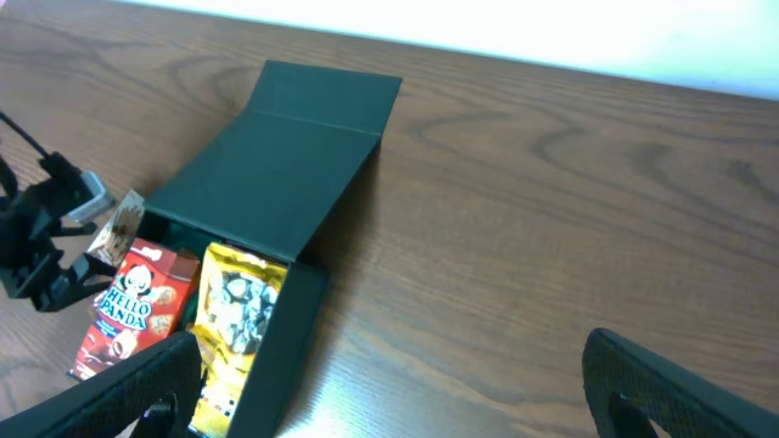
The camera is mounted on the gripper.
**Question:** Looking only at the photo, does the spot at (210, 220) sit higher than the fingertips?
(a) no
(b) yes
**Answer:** b

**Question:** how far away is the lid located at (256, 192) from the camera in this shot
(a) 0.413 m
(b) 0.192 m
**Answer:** a

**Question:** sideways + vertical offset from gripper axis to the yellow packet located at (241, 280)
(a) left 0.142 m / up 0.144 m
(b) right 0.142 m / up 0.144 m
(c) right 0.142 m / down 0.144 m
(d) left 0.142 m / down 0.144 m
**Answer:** d

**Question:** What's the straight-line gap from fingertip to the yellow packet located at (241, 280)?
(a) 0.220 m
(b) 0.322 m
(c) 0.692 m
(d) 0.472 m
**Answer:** b

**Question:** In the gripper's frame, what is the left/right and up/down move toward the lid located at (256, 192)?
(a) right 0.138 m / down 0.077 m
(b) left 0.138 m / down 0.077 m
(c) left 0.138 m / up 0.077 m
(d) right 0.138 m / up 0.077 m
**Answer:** b

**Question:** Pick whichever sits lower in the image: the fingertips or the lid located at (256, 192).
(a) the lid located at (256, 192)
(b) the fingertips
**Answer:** b

